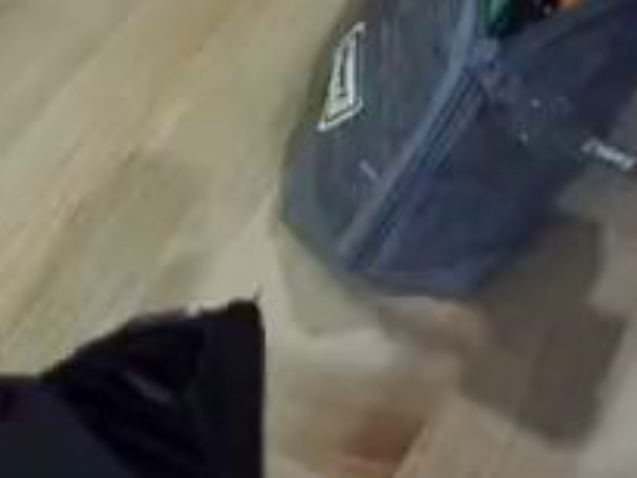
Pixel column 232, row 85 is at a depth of 45cm.
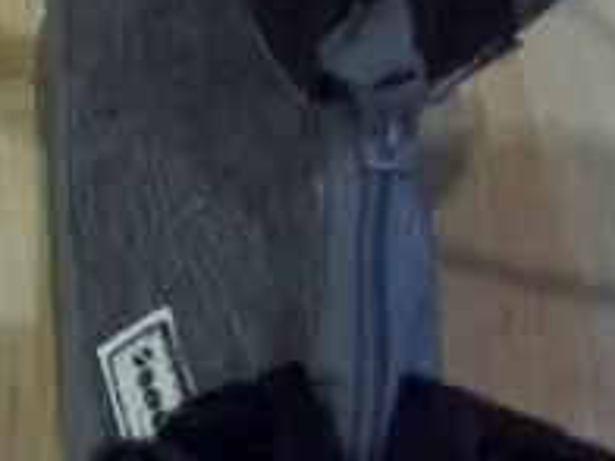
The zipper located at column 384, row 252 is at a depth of 20cm.
